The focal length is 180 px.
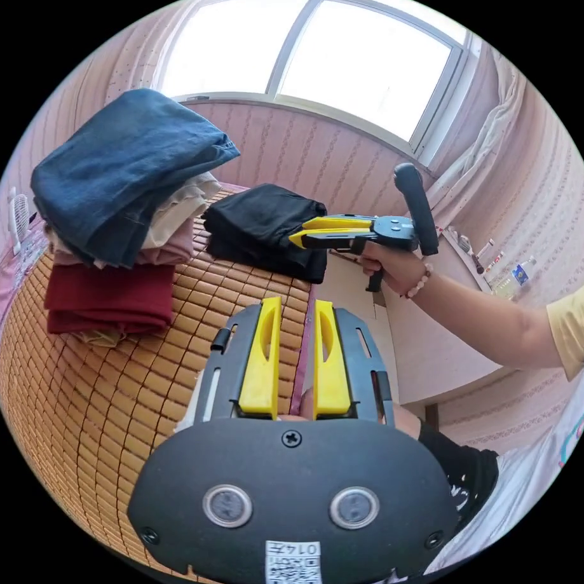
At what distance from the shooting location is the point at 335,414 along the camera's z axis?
58 millimetres

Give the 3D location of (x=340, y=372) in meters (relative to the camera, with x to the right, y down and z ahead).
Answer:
(0.021, 0.035, 0.072)

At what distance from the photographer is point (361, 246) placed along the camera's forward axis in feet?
0.703

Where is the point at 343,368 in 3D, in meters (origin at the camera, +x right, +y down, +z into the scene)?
(0.023, 0.034, 0.073)

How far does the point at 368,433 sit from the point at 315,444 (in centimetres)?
1.8

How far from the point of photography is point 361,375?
0.226 feet

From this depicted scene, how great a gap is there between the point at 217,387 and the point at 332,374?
0.049 metres

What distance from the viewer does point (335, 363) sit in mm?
75

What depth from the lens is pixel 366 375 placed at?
69mm

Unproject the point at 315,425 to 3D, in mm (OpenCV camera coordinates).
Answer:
(7, 43, 47)

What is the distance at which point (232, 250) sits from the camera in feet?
1.244

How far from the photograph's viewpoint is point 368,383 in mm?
66

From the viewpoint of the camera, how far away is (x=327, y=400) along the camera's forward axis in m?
0.061

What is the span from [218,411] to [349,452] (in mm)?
48

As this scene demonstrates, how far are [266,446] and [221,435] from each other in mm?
15

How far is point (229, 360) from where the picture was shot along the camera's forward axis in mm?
75
